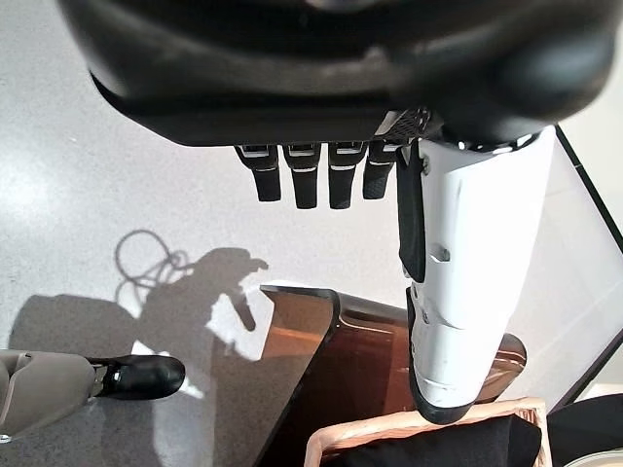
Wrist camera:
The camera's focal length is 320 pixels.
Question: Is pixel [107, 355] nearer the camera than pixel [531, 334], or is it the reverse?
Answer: Pixel [107, 355].

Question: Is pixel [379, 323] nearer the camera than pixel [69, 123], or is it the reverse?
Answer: Pixel [379, 323].

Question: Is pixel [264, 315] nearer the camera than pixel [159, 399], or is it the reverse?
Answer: Pixel [159, 399].

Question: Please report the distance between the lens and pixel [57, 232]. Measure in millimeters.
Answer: Roughly 489 mm.

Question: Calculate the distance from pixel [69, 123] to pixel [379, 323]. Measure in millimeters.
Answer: Roughly 604 mm.

